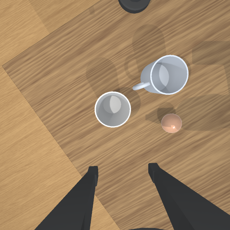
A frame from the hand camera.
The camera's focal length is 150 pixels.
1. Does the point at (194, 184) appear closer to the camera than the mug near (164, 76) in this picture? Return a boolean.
false
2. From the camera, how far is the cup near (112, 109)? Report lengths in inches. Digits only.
17.7
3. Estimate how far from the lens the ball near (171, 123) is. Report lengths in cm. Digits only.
41.2
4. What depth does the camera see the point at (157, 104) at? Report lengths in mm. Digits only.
456
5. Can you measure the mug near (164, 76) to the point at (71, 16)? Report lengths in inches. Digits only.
40.6
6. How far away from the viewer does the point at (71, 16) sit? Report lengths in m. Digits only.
1.116
